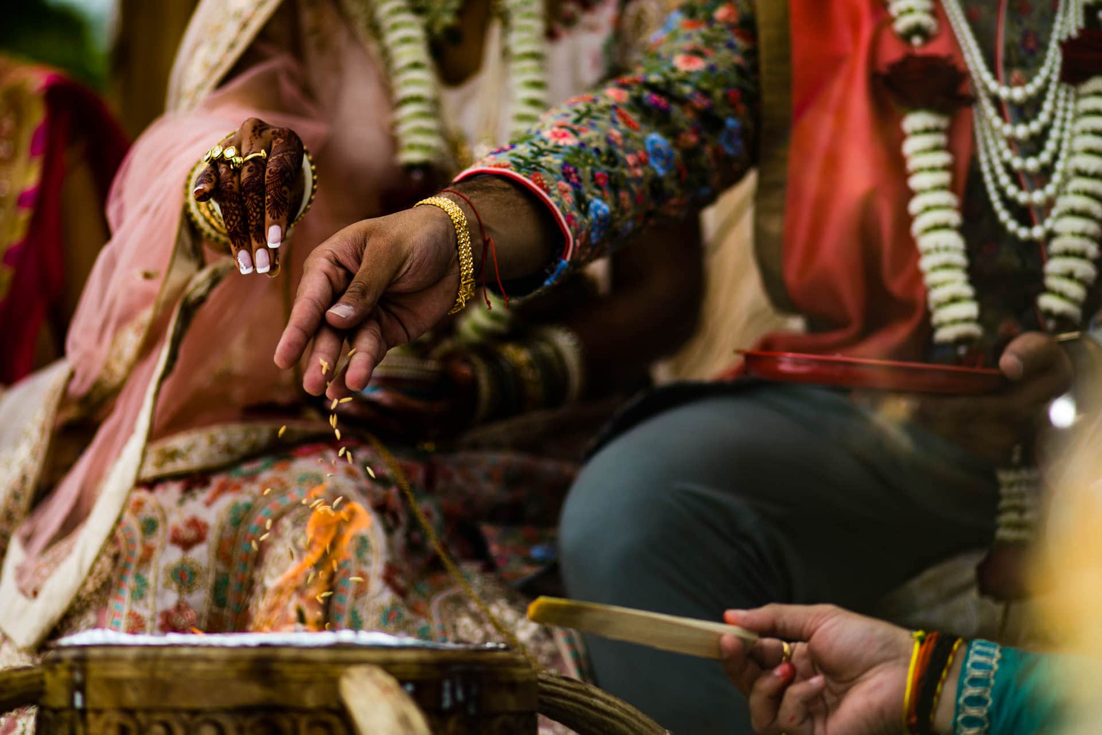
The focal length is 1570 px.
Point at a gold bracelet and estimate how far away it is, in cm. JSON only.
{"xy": [214, 212], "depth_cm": 100.6}
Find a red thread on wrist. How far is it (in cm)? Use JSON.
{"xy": [485, 247], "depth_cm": 97.1}
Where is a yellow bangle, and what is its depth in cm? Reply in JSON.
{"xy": [461, 247], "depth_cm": 94.5}
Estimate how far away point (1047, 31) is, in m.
1.126
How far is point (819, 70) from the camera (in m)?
1.181
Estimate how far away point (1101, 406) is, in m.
1.021
